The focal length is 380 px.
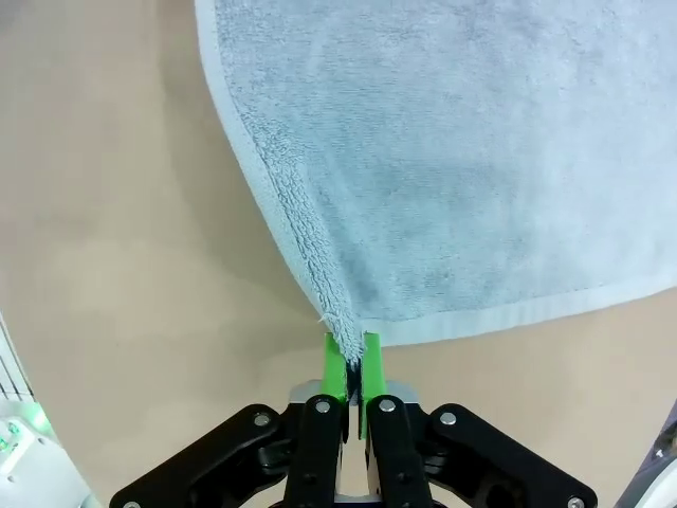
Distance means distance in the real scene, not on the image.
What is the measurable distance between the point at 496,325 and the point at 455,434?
0.435ft

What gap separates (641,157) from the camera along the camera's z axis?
18.3cm

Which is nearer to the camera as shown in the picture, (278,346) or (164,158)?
(164,158)

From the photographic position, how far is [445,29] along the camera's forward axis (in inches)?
5.96

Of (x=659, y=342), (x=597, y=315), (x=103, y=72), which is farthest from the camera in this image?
(x=659, y=342)

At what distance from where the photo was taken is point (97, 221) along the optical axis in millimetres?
163

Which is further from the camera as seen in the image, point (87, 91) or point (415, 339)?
point (415, 339)

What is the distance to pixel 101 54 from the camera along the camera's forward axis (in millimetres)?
136

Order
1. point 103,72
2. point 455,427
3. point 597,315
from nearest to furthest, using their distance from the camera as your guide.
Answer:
point 455,427
point 103,72
point 597,315

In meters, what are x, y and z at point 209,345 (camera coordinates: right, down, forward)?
(-0.069, 0.044, 0.192)

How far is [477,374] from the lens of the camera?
219mm

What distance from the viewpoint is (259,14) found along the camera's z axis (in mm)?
141

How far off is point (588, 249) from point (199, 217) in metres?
0.22

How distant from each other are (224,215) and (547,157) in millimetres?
166

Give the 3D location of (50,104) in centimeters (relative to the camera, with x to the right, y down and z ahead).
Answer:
(-14.4, -7.8, 13.9)

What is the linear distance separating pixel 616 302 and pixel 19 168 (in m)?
0.38

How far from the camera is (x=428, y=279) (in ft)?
0.63

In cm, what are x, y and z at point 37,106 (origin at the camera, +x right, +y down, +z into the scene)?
(-15.3, -7.8, 13.8)

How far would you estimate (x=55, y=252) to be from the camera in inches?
6.47

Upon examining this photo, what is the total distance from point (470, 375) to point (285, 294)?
0.404 ft

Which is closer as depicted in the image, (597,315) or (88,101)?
(88,101)

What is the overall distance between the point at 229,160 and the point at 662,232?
28.4 cm

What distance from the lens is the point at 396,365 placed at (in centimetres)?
20.9
